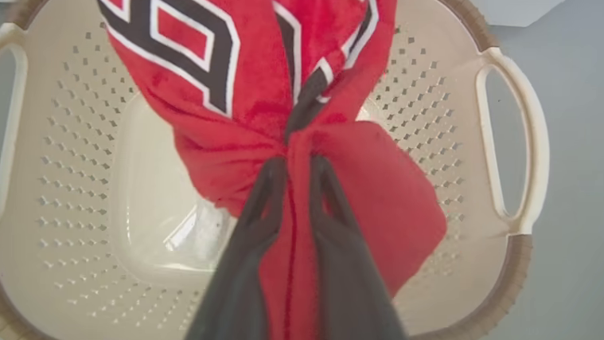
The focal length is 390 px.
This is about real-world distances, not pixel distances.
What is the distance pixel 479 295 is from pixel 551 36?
355 millimetres

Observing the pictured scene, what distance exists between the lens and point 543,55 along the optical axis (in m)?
0.422

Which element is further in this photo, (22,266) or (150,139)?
(150,139)

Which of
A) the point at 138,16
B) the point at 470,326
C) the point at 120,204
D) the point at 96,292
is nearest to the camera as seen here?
the point at 138,16

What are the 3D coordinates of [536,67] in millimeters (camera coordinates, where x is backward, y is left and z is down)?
(-418, -258, -113)

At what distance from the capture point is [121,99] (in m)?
0.334

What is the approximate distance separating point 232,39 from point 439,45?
20.6cm

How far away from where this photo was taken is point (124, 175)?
0.343 metres

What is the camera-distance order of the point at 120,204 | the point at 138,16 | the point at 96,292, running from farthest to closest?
the point at 120,204 → the point at 96,292 → the point at 138,16

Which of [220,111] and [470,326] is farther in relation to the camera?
[470,326]

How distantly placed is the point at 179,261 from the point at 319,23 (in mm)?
274

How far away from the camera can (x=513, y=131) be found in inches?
15.60

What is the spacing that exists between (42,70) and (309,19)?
0.661ft

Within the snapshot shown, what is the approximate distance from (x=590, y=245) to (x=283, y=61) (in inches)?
16.41

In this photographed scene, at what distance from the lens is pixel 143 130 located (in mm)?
352

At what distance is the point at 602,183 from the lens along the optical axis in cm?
40.4

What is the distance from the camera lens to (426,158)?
1.025ft

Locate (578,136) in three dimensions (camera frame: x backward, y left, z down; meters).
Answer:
(-0.411, -0.296, -0.036)

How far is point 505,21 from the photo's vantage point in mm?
379

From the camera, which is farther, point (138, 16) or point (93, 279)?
point (93, 279)

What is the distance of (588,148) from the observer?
0.410 m

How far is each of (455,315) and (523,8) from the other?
30.0cm

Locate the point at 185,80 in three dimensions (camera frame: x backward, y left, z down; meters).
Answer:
(-0.118, 0.036, -0.027)
